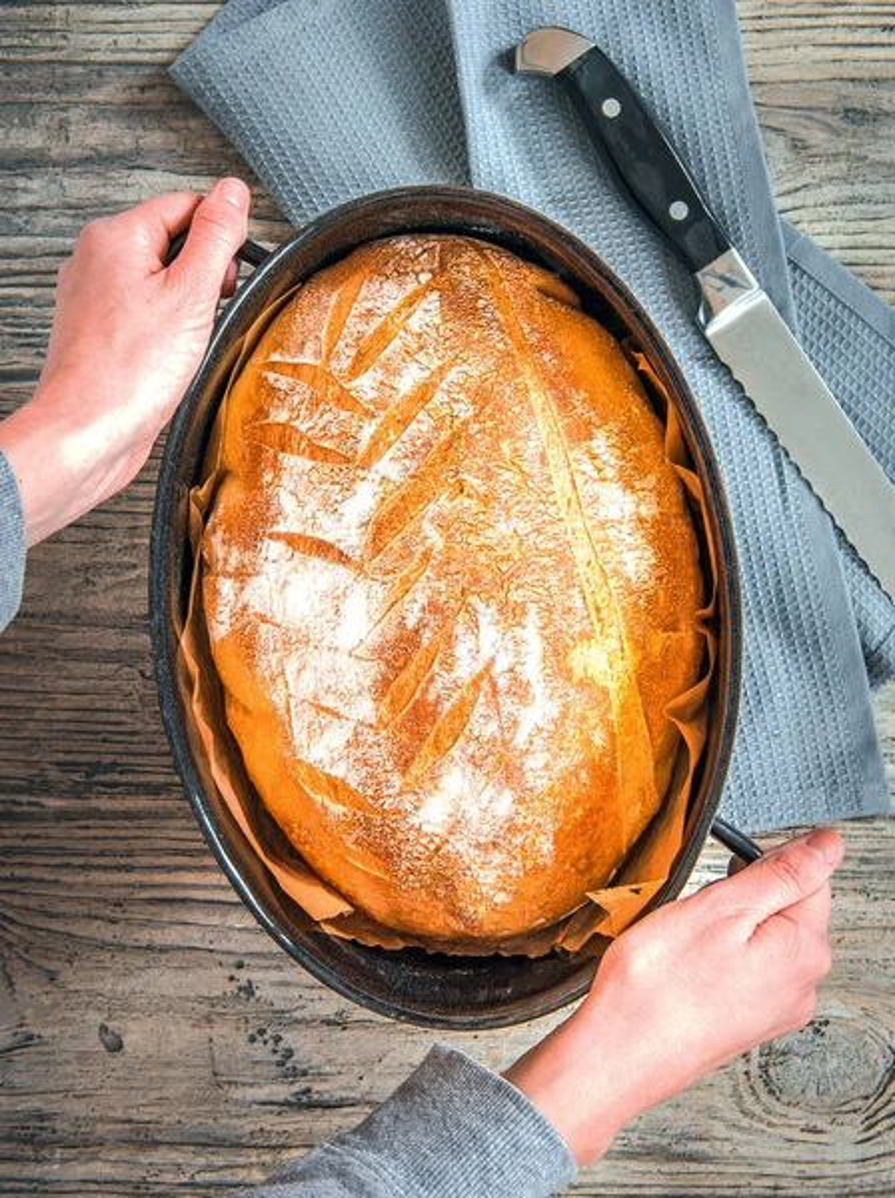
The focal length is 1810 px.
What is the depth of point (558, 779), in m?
0.674
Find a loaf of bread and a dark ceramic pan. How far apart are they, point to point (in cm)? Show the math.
Loaf of bread: at (448, 588), depth ≈ 67.5 cm
Dark ceramic pan: at (168, 596), depth ≈ 68.0 cm
Offset across the image ≈ 10.5 cm
Depth offset = 68.0 - 67.5 = 0.5 cm
Distance = sqrt(offset across the image^2 + depth offset^2) = sqrt(10.5^2 + 0.5^2) = 10.5 cm
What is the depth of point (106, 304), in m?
0.700
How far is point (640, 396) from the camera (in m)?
0.698
